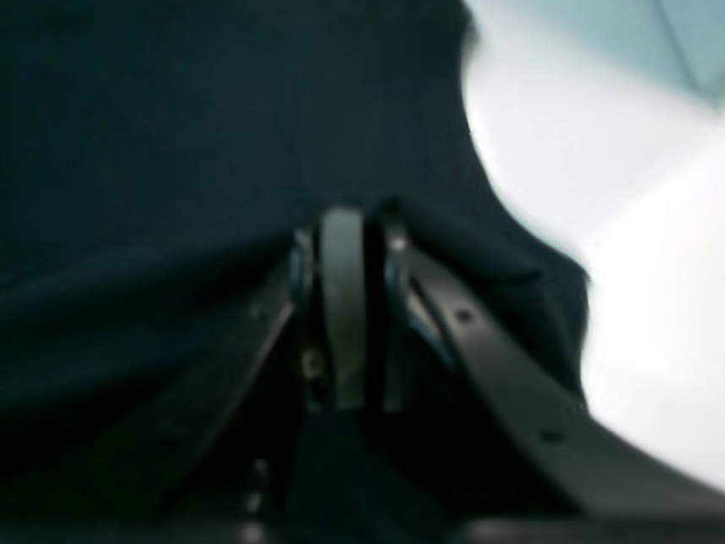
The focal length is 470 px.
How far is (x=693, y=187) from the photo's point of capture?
24.6 cm

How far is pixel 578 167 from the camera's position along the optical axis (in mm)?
247

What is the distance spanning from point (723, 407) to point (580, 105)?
0.556ft

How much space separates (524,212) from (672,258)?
0.08 meters

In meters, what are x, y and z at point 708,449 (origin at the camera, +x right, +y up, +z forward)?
(0.153, -0.078, 0.201)

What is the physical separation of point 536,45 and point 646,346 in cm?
18.2

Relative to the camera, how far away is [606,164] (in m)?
0.25

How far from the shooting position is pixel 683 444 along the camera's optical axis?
0.20 metres

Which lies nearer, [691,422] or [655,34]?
[691,422]

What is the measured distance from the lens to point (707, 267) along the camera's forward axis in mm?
231

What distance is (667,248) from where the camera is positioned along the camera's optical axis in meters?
0.23

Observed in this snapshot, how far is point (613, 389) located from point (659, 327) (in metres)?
0.04

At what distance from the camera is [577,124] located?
256mm

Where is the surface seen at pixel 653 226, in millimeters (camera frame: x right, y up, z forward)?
(150, 23, 237)

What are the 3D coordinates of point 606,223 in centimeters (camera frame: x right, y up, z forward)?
(12.5, 2.5, 23.6)

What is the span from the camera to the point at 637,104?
263 millimetres

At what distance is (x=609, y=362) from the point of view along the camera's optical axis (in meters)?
0.21

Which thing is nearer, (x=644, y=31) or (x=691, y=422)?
(x=691, y=422)

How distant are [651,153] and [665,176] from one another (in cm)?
1.5

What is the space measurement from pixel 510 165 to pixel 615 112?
0.244ft
